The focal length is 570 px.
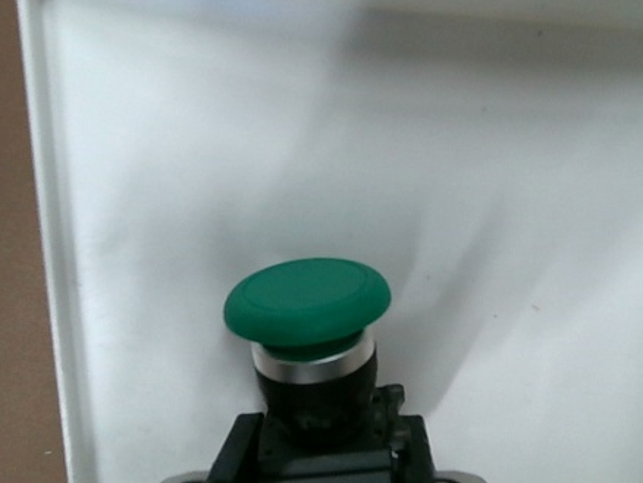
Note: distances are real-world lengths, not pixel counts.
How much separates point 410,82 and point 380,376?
4.09 inches

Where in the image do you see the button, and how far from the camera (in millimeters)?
[307,303], 131 millimeters

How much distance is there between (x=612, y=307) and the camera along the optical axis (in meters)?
0.193

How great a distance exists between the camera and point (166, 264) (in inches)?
7.39

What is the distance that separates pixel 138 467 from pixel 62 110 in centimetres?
13.5

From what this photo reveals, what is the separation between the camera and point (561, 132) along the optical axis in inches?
7.06

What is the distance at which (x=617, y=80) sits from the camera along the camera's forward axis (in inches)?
6.74

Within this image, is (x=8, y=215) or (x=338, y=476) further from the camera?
(x=8, y=215)

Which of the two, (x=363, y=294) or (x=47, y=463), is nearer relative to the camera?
(x=363, y=294)

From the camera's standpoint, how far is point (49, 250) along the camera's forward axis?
20.2 centimetres

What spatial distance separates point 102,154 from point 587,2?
13.4 centimetres

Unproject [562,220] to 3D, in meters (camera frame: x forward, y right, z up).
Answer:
(0.188, 0.083, 0.007)

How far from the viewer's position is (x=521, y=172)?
18.7 cm

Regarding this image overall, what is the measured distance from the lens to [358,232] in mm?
193

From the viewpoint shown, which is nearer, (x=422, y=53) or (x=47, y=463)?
(x=422, y=53)

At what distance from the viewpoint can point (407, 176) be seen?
193 millimetres

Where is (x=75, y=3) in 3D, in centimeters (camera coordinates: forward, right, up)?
(17.6, -7.4, 7.2)

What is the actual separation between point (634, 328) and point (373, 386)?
111 mm
